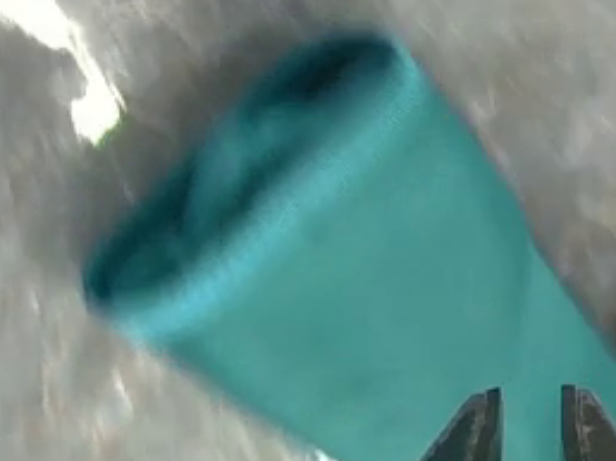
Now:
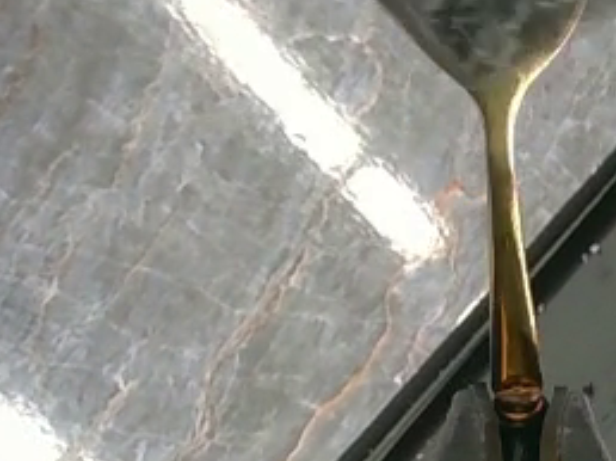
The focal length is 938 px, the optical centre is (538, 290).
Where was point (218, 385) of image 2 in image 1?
out of view
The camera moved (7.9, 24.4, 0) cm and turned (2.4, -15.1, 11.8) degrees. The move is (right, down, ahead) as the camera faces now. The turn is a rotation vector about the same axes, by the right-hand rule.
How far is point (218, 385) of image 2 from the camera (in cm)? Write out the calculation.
Match in image 1: out of view, so can't triangulate
Depth ~ 29.6 cm
